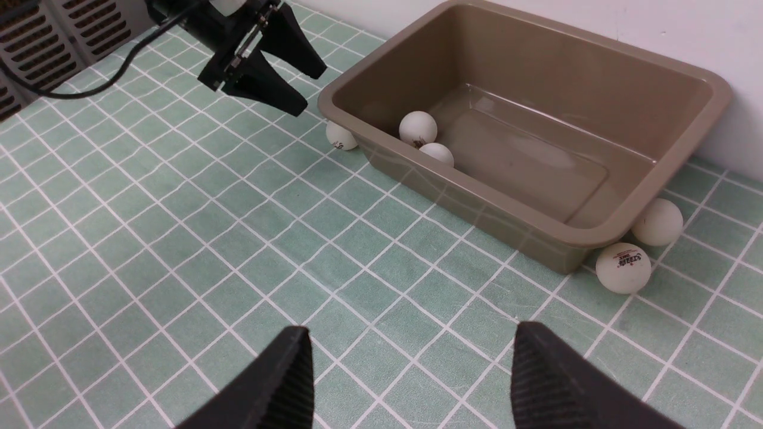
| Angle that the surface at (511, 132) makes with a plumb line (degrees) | 90° |
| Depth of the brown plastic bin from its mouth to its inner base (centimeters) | 9.2cm |
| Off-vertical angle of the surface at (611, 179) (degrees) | 89° |
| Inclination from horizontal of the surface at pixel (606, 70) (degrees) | 84° |
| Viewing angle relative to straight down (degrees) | 42° |
